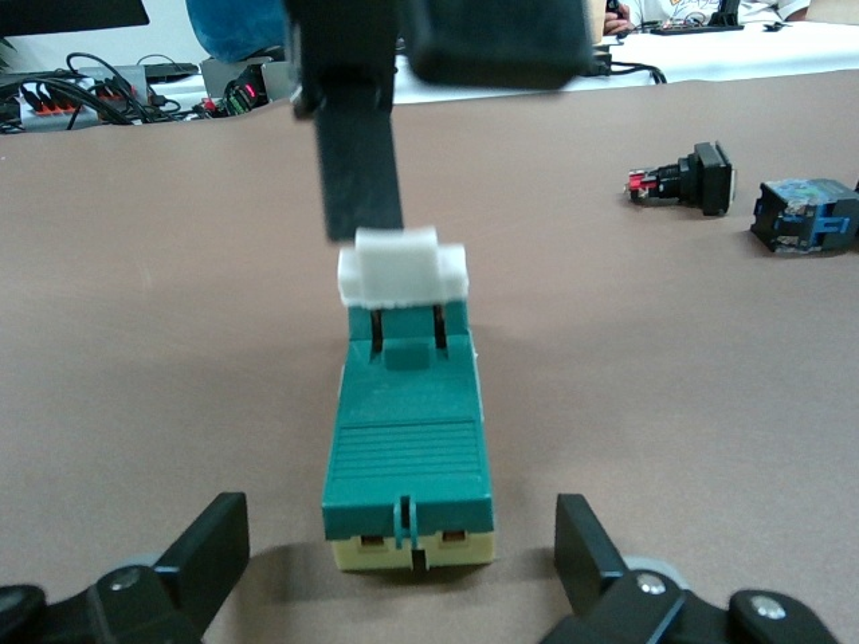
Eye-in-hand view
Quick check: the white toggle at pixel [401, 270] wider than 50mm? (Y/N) N
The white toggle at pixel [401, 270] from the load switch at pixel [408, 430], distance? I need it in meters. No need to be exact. 0.05m
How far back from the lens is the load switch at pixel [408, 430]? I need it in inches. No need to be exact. 6in
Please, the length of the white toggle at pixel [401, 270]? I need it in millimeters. 44mm
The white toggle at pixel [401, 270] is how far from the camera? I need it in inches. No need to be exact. 7in
